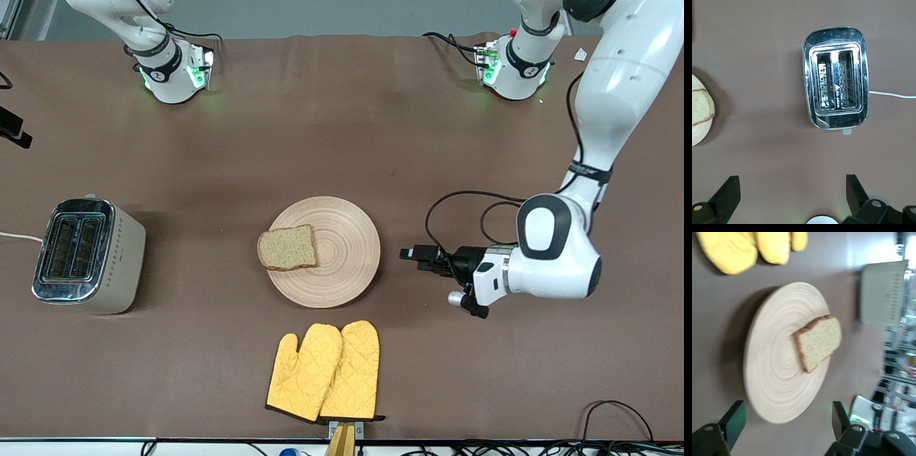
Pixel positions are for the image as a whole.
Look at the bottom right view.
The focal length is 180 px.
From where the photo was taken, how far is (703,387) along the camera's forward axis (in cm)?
26.9

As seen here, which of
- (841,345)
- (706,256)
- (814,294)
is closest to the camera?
(706,256)

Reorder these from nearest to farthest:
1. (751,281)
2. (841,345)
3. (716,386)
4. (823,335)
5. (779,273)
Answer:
(716,386) → (751,281) → (779,273) → (823,335) → (841,345)

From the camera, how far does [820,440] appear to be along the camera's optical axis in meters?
0.664

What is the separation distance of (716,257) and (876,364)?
1.254 metres

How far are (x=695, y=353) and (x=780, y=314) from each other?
0.164 metres

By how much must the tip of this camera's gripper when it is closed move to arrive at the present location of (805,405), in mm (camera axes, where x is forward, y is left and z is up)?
(288, -18, -88)

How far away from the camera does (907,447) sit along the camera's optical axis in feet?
0.304

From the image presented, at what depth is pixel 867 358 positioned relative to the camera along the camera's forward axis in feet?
3.489

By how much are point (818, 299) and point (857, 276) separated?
1.278 ft

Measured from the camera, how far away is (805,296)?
0.392 m

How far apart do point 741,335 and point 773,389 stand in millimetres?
132

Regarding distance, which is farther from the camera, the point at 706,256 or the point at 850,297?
the point at 850,297

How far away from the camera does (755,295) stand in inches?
12.82

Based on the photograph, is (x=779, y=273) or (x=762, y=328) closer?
(x=762, y=328)

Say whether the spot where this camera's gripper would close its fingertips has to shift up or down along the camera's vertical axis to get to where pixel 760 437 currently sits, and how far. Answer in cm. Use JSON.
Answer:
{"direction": "down", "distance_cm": 14.4}

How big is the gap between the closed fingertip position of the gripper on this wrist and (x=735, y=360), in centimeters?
18.4

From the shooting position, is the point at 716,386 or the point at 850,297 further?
the point at 850,297

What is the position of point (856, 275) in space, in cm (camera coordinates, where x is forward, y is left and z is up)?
(72.6, -21.1, 27.3)

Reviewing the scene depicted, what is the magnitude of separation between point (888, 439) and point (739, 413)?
0.105 m

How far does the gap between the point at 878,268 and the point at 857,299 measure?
0.142 meters

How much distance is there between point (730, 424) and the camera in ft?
0.392

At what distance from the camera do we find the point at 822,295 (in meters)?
0.526

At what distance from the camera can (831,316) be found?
1.516ft

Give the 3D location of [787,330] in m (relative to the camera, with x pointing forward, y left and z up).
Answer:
(0.391, 0.037, 0.029)

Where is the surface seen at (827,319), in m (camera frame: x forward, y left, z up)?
(0.453, -0.058, 0.060)

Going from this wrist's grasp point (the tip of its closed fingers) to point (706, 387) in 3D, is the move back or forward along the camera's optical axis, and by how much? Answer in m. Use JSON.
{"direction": "forward", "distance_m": 0.110}
